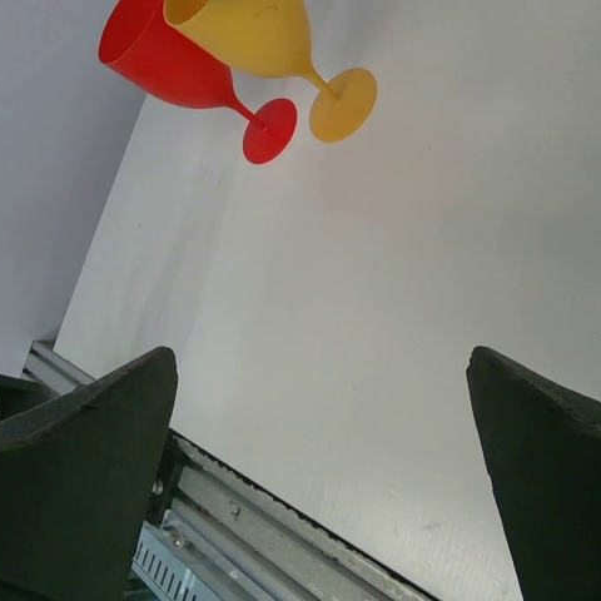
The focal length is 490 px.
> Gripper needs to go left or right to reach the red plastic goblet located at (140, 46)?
left
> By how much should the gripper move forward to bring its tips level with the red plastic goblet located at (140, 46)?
approximately 29.5 centimeters
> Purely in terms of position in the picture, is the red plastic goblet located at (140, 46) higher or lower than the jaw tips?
higher
